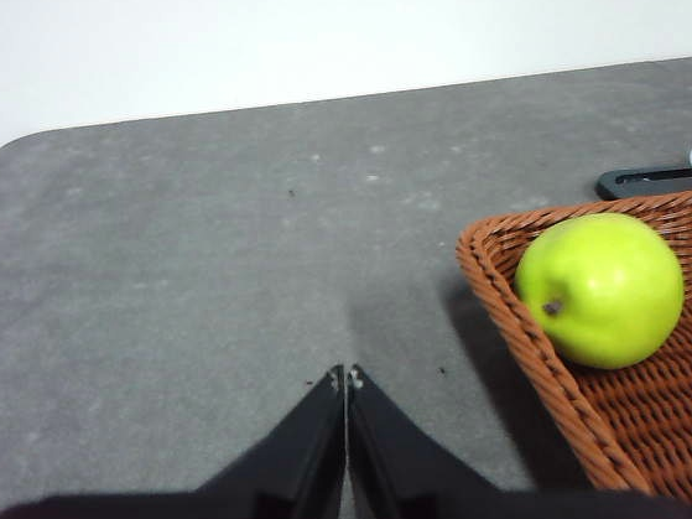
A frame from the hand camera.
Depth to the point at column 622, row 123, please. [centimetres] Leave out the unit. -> 59
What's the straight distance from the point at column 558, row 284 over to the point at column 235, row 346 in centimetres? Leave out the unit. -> 18
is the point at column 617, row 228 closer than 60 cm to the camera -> Yep
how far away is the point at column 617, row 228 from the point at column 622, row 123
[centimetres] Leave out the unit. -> 39
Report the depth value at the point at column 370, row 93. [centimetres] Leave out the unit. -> 73
